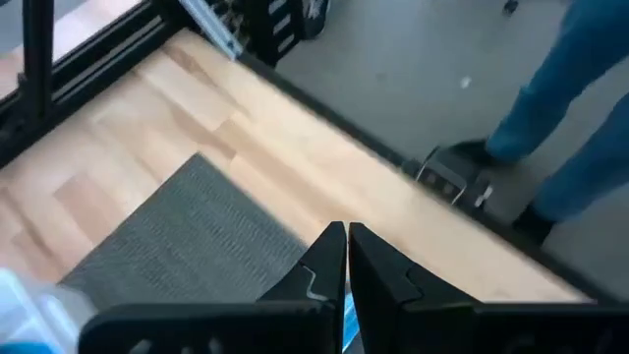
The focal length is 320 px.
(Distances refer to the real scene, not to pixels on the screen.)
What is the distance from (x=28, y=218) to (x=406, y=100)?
1363mm

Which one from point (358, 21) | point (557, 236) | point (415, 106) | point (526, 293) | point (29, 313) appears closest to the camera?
point (29, 313)

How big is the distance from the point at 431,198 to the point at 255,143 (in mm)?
211

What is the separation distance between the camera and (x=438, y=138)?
1.349m

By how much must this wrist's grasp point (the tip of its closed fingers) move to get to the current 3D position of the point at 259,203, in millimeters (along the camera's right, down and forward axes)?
(-73, 6, 240)

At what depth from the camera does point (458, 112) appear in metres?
1.391

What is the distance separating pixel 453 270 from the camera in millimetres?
306

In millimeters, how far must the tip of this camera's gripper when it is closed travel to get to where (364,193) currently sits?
239

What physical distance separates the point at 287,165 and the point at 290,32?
0.397m

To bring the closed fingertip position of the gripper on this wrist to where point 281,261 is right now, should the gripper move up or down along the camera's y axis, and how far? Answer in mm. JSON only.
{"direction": "down", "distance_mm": 63}

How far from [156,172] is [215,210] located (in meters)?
0.093

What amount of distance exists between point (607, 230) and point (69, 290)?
154.1 centimetres

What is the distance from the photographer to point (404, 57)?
5.038ft

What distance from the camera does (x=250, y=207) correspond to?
34.8 cm

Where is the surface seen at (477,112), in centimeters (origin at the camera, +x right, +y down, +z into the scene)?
(69.9, -29.5, 138.4)

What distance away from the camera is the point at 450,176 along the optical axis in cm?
29.0

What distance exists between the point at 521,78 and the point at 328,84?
881 millimetres

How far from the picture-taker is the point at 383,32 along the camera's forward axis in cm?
160.9

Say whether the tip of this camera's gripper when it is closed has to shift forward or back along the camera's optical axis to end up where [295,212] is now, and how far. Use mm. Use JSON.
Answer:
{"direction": "forward", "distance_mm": 232}

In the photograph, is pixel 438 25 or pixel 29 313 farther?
pixel 438 25

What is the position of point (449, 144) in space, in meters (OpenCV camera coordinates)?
(0.556, -0.152, 1.334)

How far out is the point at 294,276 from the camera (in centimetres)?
6.8

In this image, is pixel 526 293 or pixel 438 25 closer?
pixel 526 293

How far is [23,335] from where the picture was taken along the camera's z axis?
0.984 ft

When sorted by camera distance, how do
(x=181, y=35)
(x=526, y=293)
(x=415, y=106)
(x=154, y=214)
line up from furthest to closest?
(x=415, y=106) > (x=181, y=35) > (x=154, y=214) > (x=526, y=293)

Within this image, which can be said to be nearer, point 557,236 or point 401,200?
point 401,200

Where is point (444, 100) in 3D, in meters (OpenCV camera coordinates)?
(0.571, -0.355, 1.421)
